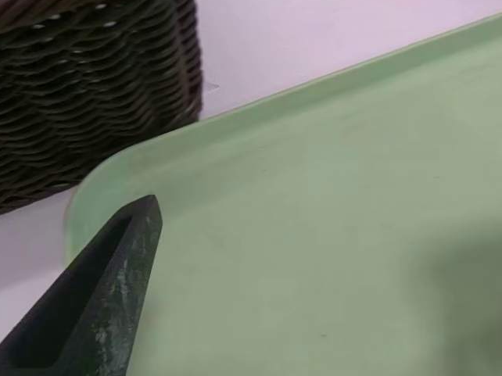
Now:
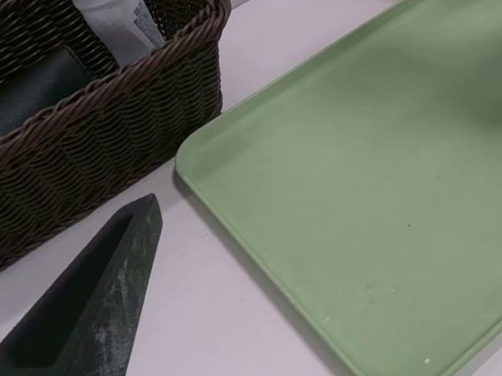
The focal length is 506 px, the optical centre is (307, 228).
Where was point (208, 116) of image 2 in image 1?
[160, 127]
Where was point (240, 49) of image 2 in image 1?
[281, 17]
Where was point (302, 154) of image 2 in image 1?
[282, 248]
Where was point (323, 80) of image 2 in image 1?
[380, 105]
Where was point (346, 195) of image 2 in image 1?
out of view
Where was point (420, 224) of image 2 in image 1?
out of view
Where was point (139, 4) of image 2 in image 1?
out of view
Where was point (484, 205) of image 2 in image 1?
out of view
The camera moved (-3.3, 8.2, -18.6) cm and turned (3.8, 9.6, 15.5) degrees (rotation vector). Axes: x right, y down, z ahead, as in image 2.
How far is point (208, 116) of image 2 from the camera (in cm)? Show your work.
In image 1: (160, 127)
Lens distortion: small
With the camera's turn undone = (160, 127) rotated by (-3.8, -9.6, -15.5) degrees = (46, 213)
Shift in x = 46 − 208 = -162 px
Pixels from centre = 46 − 307 = -261 px
Depth = (focal length × move right − pixels from centre × move ahead) ÷ shift = (506 × (-3.3) − (-261) × (-18.6)) ÷ (-162) = (-1669.8 − 4854.6) ÷ (-162) = -6524.4 ÷ (-162) = 40.3 cm
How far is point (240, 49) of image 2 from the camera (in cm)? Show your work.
In image 1: (281, 17)
Lens distortion: small
With the camera's turn undone = (281, 17) rotated by (-3.8, -9.6, -15.5) degrees = (145, 75)
Shift in x = 145 − 240 = -95 px
Pixels from centre = 145 − 307 = -162 px
Depth = (focal length × move right − pixels from centre × move ahead) ÷ shift = (506 × (-3.3) − (-162) × (-18.6)) ÷ (-95) = (-1669.8 − 3013.2) ÷ (-95) = -4683 ÷ (-95) = 49.3 cm
